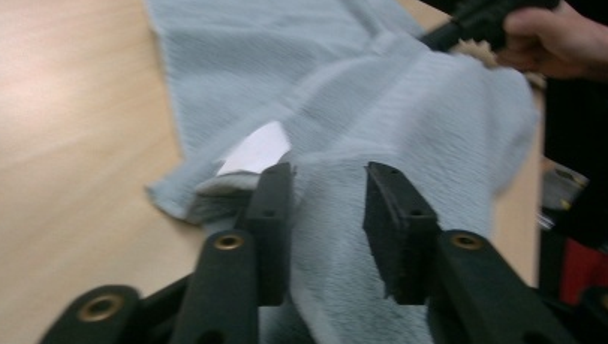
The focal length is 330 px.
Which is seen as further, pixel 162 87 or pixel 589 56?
pixel 589 56

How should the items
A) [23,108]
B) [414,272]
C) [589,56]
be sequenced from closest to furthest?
1. [414,272]
2. [23,108]
3. [589,56]

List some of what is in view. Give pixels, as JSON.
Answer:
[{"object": "white label", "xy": [256, 148]}]

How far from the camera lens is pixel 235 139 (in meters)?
0.192

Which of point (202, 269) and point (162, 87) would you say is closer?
point (202, 269)

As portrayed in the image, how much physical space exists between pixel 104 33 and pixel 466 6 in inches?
13.62

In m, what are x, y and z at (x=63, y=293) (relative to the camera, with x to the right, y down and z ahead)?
(-0.099, 0.050, 0.131)

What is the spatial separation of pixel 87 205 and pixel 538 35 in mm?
404

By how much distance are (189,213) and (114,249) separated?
3.6 cm

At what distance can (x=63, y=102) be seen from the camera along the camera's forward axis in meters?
0.195

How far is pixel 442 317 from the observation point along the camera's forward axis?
6.9 centimetres

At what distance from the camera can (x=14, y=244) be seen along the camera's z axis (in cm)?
13.8

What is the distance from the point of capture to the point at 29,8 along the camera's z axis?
0.246m

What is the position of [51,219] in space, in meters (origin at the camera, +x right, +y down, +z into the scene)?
(-0.118, 0.022, 0.149)

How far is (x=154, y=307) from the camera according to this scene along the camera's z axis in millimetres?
63

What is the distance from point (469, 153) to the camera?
0.193 meters

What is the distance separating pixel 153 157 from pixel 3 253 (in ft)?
0.256

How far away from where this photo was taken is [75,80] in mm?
210
